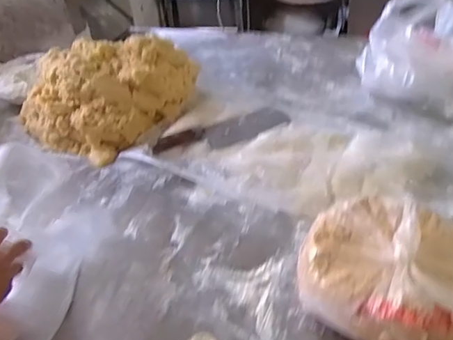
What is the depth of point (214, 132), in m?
0.881
